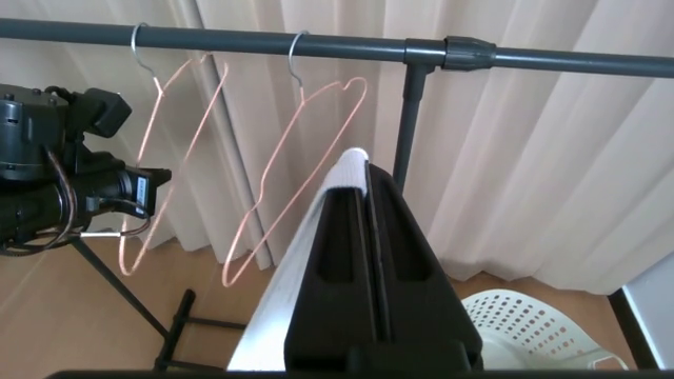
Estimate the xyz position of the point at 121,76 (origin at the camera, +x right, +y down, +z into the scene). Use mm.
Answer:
(-573, -308, 908)

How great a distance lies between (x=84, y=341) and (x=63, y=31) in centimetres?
142.5

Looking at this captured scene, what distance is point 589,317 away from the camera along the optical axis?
138.1cm

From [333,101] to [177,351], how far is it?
3.698 ft

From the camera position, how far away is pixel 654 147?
2.786 feet

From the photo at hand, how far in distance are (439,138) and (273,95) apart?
18.57 inches

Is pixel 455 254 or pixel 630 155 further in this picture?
pixel 455 254

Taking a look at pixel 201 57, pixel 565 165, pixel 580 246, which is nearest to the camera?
pixel 201 57

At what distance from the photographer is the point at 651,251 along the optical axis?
1149mm

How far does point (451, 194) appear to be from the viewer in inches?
41.87

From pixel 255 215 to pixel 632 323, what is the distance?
1.453 m

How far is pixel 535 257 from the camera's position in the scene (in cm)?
128.4

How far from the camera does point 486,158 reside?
976 mm

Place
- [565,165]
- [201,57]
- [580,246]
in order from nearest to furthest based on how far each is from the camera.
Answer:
[201,57], [565,165], [580,246]

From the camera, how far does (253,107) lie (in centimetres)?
93.2

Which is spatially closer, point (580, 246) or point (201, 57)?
point (201, 57)

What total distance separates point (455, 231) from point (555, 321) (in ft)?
1.341

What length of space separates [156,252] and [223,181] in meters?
0.694

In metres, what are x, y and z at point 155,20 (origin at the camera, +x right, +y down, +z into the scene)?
(-0.414, -0.393, 0.777)

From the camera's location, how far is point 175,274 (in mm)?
1537

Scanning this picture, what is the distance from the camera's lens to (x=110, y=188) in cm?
37.6

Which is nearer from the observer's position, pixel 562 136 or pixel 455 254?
pixel 562 136

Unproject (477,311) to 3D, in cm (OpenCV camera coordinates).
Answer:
(49.0, 41.4, 116.7)
